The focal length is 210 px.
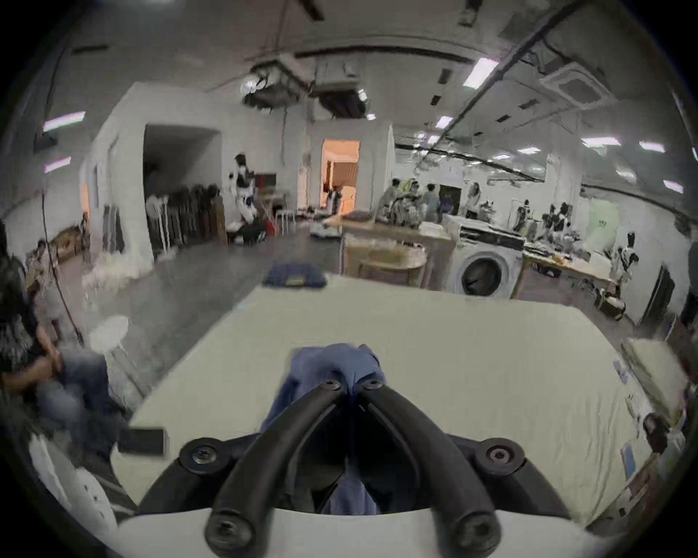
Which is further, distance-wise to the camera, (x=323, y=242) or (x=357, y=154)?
(x=357, y=154)

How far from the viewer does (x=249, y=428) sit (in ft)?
1.14

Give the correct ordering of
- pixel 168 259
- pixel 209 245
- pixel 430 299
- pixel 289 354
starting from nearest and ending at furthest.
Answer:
pixel 289 354 → pixel 430 299 → pixel 168 259 → pixel 209 245

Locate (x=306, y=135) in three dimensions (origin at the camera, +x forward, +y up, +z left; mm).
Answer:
(5076, 4257, 1255)

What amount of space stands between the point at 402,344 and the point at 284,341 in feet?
1.24

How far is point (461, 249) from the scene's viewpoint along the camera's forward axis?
134.8cm

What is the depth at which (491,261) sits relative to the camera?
4.408ft

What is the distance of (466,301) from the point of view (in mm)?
919

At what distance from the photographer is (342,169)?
5809mm

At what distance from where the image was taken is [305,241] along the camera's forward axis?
3601mm

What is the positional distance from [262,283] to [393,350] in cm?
63.8

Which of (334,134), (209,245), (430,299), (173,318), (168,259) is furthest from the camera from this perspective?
(334,134)

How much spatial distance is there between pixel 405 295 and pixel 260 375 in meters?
0.71

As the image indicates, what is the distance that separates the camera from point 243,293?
76.56 inches

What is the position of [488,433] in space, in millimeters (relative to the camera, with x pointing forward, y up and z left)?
(340, -381, -345)

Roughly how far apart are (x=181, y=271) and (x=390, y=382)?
3.09 metres

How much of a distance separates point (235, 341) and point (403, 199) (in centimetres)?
150.4

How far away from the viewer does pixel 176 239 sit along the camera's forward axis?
11.244ft

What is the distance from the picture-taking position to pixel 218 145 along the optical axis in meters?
3.36

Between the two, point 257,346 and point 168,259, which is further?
point 168,259

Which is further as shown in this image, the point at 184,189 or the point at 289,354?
the point at 184,189

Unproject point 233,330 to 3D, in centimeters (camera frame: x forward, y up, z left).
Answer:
(61.8, -17.1, 39.2)

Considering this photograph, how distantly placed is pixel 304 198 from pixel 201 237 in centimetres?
334.9
